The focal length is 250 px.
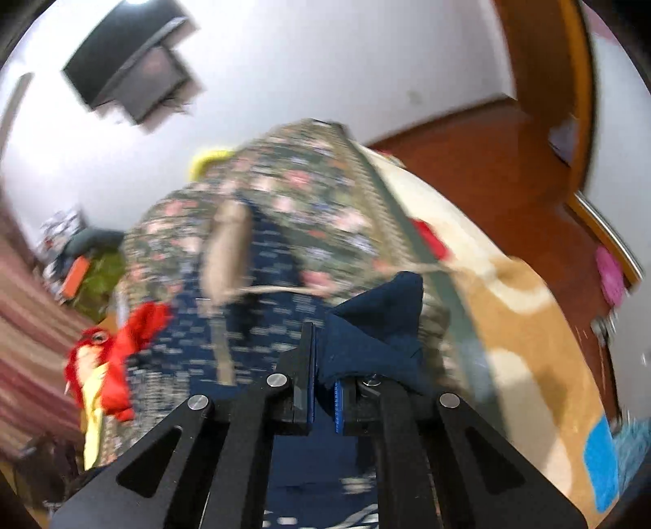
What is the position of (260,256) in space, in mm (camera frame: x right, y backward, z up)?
(-82, -358, 17)

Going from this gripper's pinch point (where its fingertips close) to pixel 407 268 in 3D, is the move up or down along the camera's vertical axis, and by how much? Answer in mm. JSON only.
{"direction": "up", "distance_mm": 37}

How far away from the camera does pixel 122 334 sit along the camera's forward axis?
0.467 m

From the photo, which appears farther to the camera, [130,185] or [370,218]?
[130,185]

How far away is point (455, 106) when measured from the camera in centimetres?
125.0

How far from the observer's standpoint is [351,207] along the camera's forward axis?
0.430 m

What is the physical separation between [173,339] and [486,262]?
0.439m

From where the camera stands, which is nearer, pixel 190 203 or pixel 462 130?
pixel 190 203

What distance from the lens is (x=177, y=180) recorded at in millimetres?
1310

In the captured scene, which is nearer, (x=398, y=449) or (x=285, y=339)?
(x=398, y=449)

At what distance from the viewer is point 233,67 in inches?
36.34

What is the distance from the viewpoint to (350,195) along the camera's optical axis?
1.459 feet

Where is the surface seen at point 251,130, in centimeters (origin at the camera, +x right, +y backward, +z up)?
(-36.7, -121.6, 77.3)

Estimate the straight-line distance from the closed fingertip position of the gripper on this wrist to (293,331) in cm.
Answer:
15.8

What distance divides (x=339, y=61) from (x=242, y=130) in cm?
66.4

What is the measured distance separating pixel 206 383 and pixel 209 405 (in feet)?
0.915

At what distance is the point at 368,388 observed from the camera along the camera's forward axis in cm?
7.0

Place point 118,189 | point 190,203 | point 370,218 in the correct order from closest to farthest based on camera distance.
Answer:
point 370,218 < point 190,203 < point 118,189

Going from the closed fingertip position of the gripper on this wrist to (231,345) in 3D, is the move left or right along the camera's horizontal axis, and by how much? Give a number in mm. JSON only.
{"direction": "left", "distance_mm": 105}

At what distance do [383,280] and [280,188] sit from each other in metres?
0.310

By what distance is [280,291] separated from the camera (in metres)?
0.306

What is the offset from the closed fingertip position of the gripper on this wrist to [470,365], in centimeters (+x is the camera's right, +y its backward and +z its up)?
(13.3, -4.7, -4.8)

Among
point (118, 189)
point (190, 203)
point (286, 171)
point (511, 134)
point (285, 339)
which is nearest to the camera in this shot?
point (285, 339)

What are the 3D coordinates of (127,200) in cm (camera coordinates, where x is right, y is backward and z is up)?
(-127.2, -128.7, 45.9)

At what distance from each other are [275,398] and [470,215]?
107.4cm

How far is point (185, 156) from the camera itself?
1.221m

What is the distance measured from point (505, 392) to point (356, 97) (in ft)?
4.891
